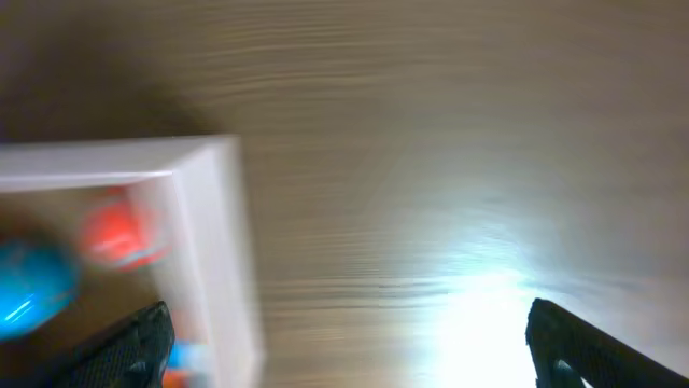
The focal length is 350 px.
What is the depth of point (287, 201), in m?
0.259
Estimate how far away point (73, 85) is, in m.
0.231
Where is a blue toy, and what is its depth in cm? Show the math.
Location: (37, 269)
Edges: (38, 244), (38, 326)
Span in the image = 326 − 244 = 82 px
Physical span ≈ 5.8 cm
Distance = focal length × physical span ÷ span in the image = 350 × 5.8 ÷ 82 = 24.8 cm
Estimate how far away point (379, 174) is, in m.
0.255
